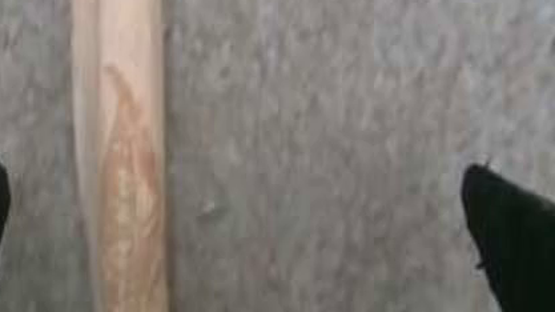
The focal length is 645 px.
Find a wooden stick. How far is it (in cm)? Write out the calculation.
Position in the image: (119, 124)
Edge pixels: (73, 134), (164, 134)
Size in the image = 164 - 73 = 91 px
Real size ~ 1.8 cm
Depth = focal length * real size / size in the image = 645 * 1.8 / 91 = 12.8 cm
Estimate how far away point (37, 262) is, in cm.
12.6
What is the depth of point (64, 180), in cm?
12.8
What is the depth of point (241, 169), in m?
0.13
